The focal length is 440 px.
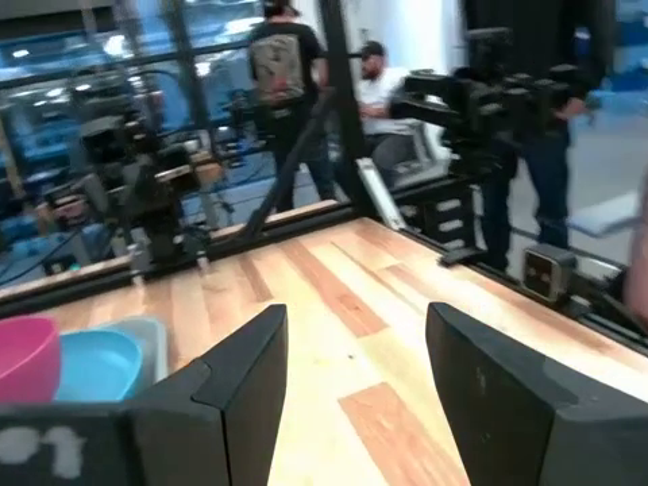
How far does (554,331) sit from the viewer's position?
393mm

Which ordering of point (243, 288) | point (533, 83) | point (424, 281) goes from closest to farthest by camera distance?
1. point (424, 281)
2. point (243, 288)
3. point (533, 83)

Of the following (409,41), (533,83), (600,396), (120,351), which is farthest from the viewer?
(409,41)

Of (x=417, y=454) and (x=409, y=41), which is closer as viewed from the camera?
(x=417, y=454)

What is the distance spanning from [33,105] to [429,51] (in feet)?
11.365

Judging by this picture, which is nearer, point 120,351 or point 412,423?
point 412,423

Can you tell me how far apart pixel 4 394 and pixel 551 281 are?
0.477 meters

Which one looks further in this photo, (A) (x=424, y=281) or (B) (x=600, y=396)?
(A) (x=424, y=281)

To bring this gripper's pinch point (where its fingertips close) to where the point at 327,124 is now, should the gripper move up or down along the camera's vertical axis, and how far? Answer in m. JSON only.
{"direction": "up", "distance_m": 0.224}

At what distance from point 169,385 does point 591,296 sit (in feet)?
1.414

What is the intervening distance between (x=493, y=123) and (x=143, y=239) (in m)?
0.620

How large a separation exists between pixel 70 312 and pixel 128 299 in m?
0.090

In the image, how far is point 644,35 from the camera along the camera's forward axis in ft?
12.578

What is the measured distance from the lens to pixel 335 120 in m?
0.757

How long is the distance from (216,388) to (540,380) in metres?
0.049

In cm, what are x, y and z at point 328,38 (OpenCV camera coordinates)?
(0.7, -33.4, 71.5)

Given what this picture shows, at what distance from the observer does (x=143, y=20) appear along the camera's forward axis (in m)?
3.627

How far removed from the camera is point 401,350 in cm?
41.2

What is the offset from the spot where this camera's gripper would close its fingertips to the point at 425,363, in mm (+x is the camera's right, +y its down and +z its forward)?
(80, 87, 276)

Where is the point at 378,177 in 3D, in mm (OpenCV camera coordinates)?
(96, -115, 776)

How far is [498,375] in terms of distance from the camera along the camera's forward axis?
71mm

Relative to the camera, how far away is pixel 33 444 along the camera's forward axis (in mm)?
35

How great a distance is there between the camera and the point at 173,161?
1.841 feet

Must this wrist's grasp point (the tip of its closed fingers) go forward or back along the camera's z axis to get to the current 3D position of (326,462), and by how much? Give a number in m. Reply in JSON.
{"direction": "forward", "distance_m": 0.195}

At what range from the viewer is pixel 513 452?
0.222 ft

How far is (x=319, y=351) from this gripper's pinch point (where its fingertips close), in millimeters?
337

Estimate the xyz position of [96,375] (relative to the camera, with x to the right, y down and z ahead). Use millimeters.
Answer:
(-232, 136, 440)
